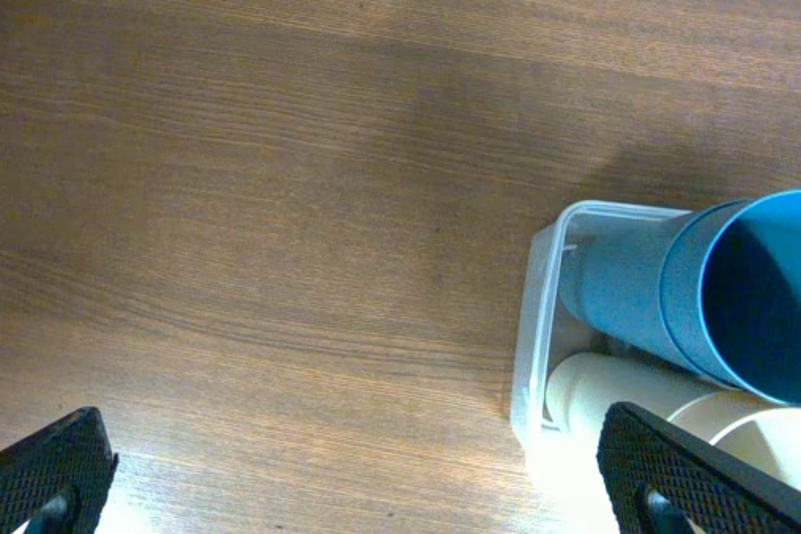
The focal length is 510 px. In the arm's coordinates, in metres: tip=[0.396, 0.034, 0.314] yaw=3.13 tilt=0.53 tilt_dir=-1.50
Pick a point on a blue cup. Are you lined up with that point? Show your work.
Blue cup: at (726, 287)
Spot straight below the gripper: (378, 323)
Gap right in the picture ~ 0.206 m
Gap up in the picture ~ 0.031 m
Picture right, in the arm's axes = (cos(yaw), sin(yaw)) = (cos(3.13), sin(3.13)) = (-1.000, 0.012)
Picture up, in the arm's axes = (-sin(yaw), cos(yaw)) = (-0.012, -1.000)
Move = gap right * picture right + gap up * picture up = 0.206 * (-1.000, 0.012) + 0.031 * (-0.012, -1.000) = (-0.206, -0.029) m
Goal = tip + move = (0.396, 0.034) + (-0.206, -0.029) = (0.190, 0.005) m
Distance to move = sqrt((-0.206)**2 + (-0.029)**2) = 0.208 m
Lined up (within 0.02 m)? 0.208 >= 0.02, so no
